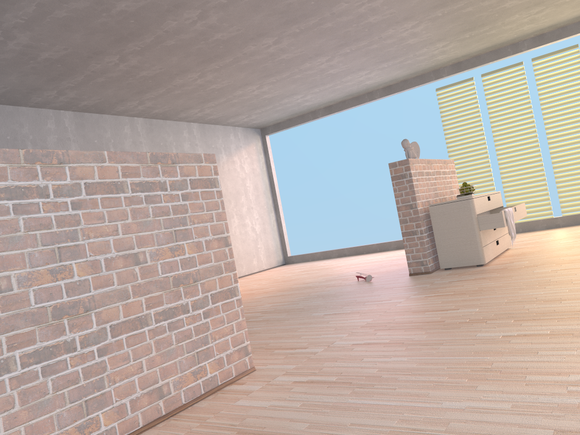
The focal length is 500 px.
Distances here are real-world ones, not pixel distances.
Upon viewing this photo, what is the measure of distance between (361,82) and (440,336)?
210 inches

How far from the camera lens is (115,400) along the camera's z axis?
178 centimetres

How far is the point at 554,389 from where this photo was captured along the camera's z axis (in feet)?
5.08

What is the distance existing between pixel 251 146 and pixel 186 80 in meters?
3.16

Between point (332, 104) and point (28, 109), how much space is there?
4465 mm

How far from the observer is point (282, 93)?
6.92 meters

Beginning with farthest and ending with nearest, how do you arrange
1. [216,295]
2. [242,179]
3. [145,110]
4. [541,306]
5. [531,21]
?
[242,179] > [145,110] > [531,21] > [541,306] > [216,295]

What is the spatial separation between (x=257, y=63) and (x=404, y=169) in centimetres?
209

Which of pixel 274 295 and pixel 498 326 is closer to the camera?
pixel 498 326

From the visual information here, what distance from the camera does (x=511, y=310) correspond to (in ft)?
8.63

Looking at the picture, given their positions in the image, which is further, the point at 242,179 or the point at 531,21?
the point at 242,179

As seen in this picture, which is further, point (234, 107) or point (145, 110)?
point (234, 107)

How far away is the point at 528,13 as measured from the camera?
553 cm

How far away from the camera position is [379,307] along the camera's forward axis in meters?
3.39

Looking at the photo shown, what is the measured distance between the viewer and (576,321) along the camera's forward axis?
2224 millimetres

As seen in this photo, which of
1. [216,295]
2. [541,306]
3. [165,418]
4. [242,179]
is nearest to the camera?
[165,418]

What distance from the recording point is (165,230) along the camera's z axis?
209 centimetres

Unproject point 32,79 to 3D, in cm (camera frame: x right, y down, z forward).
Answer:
(-245, -131, 477)

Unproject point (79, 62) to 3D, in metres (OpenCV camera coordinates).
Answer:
(-1.92, -1.41, 4.58)

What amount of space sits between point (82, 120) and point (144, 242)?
4676 millimetres

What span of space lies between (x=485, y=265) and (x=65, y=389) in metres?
3.66

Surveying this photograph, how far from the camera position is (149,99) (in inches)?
238

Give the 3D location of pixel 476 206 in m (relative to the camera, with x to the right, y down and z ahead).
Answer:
(1.64, -0.10, 4.43)
